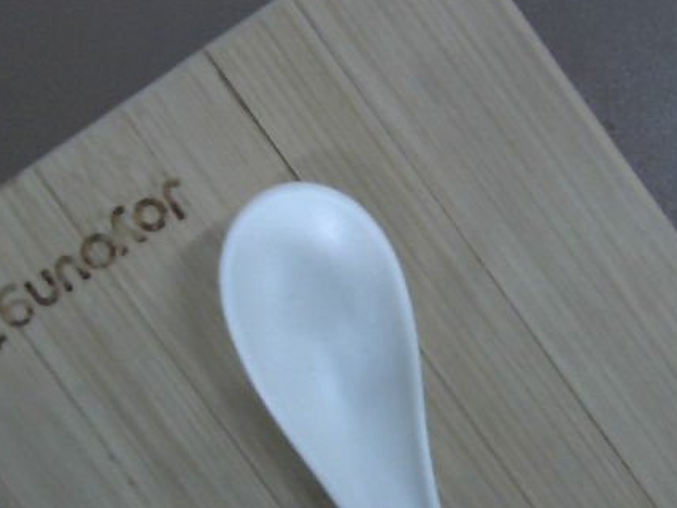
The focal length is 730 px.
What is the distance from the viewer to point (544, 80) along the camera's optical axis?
0.165m

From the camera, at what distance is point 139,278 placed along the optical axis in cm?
16.4

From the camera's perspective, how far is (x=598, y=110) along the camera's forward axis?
17.9 cm

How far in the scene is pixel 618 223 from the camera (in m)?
0.163

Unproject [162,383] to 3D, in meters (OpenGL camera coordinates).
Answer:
(-0.038, -0.028, -0.163)

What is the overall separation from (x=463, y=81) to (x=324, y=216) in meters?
0.044

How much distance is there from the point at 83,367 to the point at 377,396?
64 mm

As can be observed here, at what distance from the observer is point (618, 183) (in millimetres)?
164

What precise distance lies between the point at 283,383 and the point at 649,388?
3.23 inches

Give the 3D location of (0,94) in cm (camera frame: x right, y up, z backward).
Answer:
(-7.7, 3.7, -17.7)

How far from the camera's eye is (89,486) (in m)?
0.162

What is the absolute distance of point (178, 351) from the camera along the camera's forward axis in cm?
16.3

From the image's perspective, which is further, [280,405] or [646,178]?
[646,178]

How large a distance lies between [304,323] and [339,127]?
0.145 feet

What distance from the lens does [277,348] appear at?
0.517 feet

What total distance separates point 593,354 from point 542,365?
0.039ft

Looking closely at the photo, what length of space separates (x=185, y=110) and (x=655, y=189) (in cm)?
11.4

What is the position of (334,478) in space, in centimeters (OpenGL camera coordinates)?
(-0.1, -4.7, -15.4)

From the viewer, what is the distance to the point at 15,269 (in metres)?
0.165
